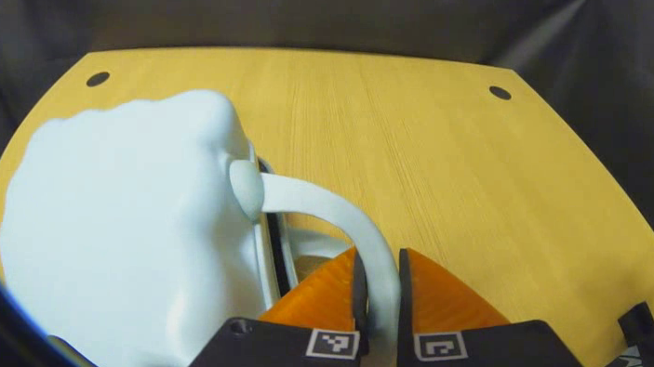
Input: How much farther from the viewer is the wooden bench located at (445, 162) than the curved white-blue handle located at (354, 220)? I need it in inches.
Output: about 9.9 in
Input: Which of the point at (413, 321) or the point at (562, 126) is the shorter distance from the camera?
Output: the point at (413, 321)
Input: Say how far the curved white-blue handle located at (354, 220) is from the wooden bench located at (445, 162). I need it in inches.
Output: about 11.8 in
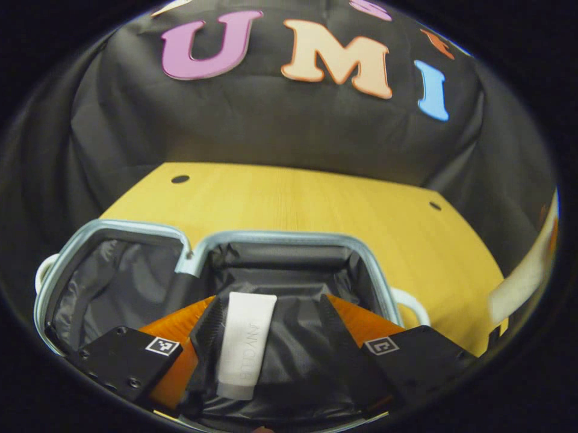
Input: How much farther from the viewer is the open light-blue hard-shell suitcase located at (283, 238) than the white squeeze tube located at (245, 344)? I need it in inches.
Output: about 3.2 in
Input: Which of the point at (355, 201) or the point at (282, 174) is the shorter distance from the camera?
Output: the point at (355, 201)
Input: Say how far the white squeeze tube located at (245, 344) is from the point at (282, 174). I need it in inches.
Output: about 20.6 in
